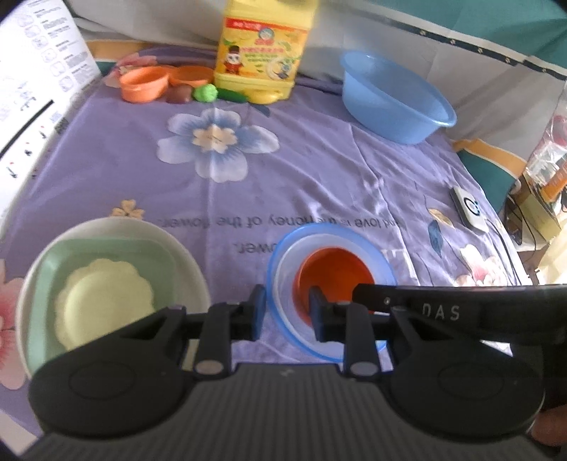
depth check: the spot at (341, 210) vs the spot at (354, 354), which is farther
The spot at (341, 210) is more distant.
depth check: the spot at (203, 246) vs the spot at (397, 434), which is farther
The spot at (203, 246) is more distant.
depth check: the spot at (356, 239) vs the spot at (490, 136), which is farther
The spot at (490, 136) is more distant.
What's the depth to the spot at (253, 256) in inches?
I'd say 9.8 in.
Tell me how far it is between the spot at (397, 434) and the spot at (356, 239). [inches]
Looks like 6.3 in.
